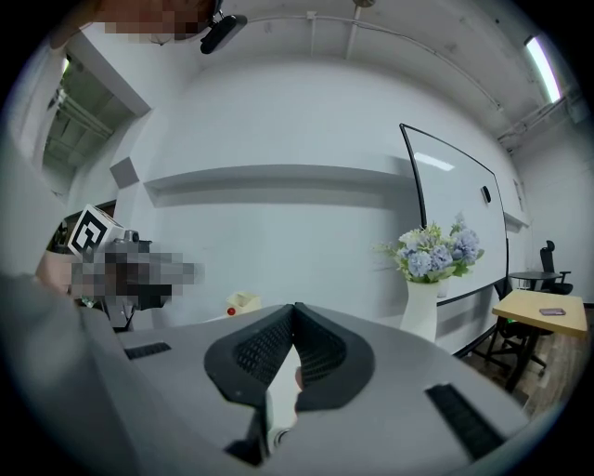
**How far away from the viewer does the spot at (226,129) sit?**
Looks like 70.9 cm.

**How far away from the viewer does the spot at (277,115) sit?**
Looks like 72.0 cm.

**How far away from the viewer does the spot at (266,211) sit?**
Looks like 80.9 cm.

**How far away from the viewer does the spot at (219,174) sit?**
Looks like 73.6 cm.

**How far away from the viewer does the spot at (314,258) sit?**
Looks like 78.0 cm.

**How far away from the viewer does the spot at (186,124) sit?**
Looks like 73.6 cm.

